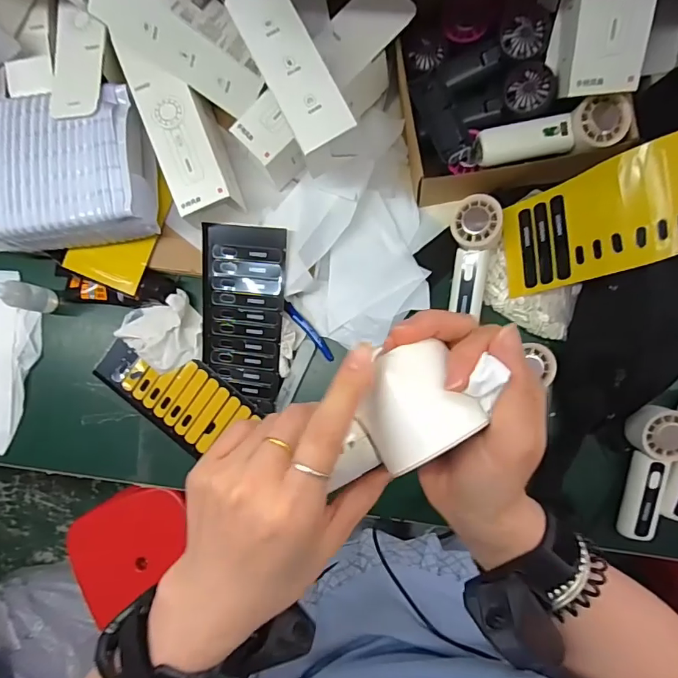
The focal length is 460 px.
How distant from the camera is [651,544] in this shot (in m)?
0.502

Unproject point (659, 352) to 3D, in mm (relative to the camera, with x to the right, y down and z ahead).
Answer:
(344, 17, 482)

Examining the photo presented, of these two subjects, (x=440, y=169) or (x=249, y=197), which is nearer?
(x=440, y=169)

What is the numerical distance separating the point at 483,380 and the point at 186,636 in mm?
187

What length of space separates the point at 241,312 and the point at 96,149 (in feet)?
0.787

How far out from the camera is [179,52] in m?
0.545

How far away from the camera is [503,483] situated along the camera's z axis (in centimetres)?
21.0

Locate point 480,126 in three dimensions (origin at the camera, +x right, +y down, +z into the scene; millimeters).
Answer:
(161, -236, 542)

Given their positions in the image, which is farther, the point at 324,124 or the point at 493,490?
the point at 324,124

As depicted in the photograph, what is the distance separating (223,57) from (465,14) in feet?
0.955

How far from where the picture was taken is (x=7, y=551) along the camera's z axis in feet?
4.392

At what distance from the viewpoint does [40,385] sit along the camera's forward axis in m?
0.655

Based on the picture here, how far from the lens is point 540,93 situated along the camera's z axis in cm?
52.5

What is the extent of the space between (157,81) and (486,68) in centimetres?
37.8

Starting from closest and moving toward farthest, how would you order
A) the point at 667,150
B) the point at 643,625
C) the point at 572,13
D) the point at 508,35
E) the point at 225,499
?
the point at 225,499 < the point at 643,625 < the point at 667,150 < the point at 572,13 < the point at 508,35

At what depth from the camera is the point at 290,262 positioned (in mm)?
587

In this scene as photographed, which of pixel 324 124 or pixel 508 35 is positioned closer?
pixel 324 124

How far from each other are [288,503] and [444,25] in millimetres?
620

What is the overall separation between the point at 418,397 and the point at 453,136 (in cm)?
43.7

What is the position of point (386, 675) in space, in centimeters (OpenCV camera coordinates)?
(2.8, 20.1, 24.9)

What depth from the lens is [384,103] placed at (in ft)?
2.034

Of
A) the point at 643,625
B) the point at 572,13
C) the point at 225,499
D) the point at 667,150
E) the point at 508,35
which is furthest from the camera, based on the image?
the point at 508,35

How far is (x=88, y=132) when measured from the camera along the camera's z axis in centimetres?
55.7
